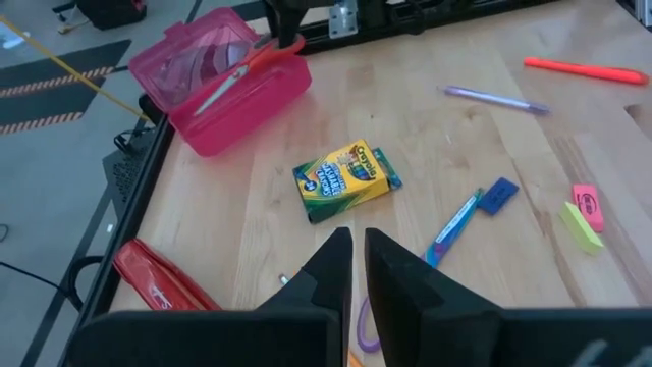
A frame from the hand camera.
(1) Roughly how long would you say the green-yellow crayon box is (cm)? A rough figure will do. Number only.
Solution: 11
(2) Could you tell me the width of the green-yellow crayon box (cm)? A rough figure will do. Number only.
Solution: 7
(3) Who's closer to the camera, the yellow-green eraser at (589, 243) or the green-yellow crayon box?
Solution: yellow-green eraser
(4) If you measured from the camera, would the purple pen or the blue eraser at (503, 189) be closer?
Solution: blue eraser
